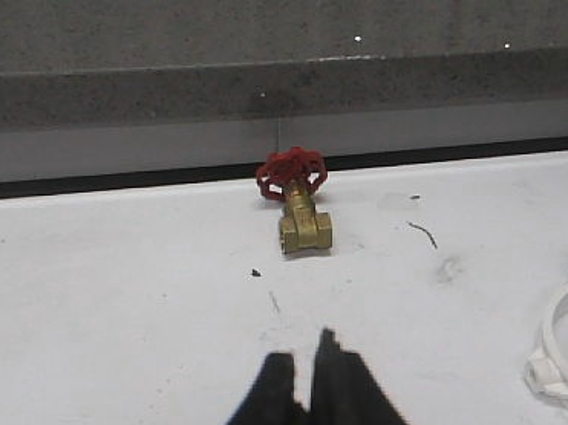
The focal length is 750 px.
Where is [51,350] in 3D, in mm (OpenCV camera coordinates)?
(-133, 80, 436)

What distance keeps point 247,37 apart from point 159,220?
0.149 m

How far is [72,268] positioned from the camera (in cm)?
49.5

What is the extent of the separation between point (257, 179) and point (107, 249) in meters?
0.114

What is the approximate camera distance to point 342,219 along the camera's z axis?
541mm

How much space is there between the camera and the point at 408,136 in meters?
0.594

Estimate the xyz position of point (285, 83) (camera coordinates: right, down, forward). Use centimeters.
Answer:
(0.1, -9.2, 53.9)

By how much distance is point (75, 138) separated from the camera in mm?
549

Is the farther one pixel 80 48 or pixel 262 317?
pixel 80 48

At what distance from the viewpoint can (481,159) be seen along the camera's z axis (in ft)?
1.991

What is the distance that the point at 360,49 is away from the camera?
0.544m

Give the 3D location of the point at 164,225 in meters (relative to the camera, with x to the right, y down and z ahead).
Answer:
(-0.084, 0.009, 0.534)

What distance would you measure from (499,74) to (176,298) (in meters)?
0.290

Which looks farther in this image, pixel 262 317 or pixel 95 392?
pixel 262 317

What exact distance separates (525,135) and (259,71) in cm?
23.4

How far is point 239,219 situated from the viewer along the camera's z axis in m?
0.541

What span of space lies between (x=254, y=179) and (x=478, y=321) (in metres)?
0.212

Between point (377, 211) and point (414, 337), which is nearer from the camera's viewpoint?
point (414, 337)

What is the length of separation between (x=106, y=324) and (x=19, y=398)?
6.6 centimetres

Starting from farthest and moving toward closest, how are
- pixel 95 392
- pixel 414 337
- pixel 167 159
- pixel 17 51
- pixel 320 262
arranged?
pixel 167 159 → pixel 17 51 → pixel 320 262 → pixel 414 337 → pixel 95 392

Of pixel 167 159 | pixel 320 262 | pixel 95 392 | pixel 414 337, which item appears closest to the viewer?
pixel 95 392

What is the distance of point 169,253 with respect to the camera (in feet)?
1.669

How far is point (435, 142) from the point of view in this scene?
1.974 feet
